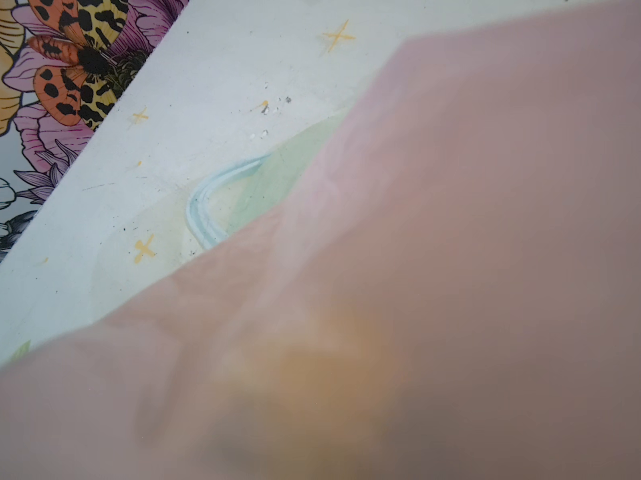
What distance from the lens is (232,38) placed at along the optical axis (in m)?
0.26

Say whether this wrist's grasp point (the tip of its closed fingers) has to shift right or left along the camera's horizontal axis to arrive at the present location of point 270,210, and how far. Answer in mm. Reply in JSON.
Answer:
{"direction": "left", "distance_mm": 34}

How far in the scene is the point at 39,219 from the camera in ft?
0.87

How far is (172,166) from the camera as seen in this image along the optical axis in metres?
0.23

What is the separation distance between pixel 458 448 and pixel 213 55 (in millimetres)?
332

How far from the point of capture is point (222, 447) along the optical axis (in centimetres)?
6.6

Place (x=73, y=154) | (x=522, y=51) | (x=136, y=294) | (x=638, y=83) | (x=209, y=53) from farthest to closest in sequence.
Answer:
(x=73, y=154)
(x=209, y=53)
(x=136, y=294)
(x=522, y=51)
(x=638, y=83)

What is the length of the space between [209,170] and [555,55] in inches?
9.34

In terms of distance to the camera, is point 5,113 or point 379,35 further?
point 5,113

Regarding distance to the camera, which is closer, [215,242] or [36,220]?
[215,242]

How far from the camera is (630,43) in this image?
0.496 ft

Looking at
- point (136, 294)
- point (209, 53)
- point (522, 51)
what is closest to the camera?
point (522, 51)

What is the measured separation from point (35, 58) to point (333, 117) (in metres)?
0.32

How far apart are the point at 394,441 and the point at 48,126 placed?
43.6cm

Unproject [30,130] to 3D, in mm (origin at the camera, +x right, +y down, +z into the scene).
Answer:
(-310, -110, 298)

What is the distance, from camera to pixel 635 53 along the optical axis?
0.15 m

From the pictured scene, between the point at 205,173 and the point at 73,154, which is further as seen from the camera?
the point at 73,154

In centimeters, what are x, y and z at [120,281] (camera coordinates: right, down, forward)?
(-15.4, 3.0, 20.8)

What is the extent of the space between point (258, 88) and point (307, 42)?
0.175ft

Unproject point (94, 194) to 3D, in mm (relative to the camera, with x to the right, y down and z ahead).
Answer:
(-207, -38, 251)

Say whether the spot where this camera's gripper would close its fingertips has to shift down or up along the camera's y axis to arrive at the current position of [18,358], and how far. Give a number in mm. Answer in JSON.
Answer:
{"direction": "down", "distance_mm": 34}

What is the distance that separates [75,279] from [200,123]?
0.525 ft

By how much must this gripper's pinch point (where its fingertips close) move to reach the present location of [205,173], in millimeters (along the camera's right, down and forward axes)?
(-91, -104, 126)

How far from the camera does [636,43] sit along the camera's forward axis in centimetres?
15.0

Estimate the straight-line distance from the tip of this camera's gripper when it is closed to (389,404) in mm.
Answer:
55

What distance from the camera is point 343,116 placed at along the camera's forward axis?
0.19m

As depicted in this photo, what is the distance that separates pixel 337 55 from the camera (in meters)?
0.21
